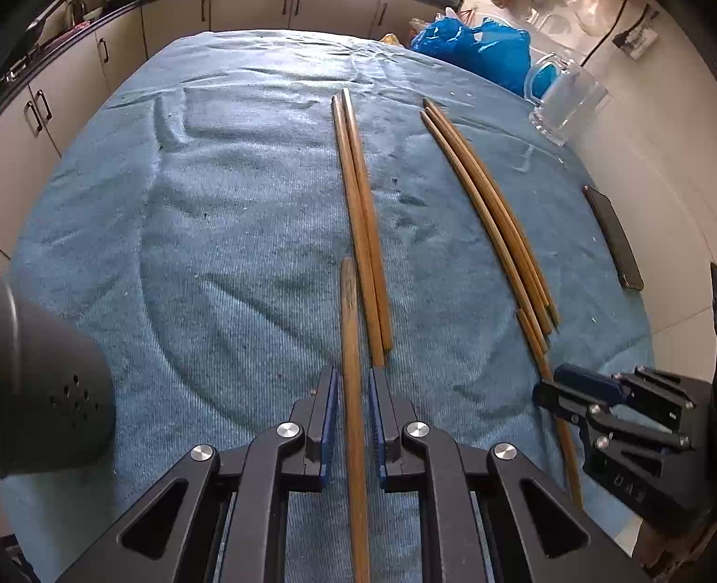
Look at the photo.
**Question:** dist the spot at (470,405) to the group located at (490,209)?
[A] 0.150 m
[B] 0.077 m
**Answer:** A

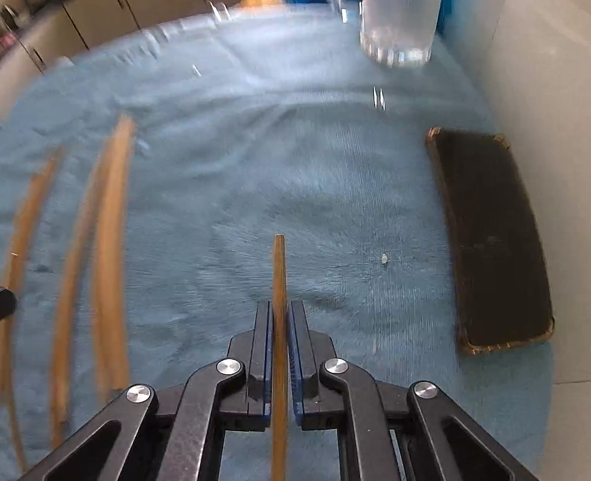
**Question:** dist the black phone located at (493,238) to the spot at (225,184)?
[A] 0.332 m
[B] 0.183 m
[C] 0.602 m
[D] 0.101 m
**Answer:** B

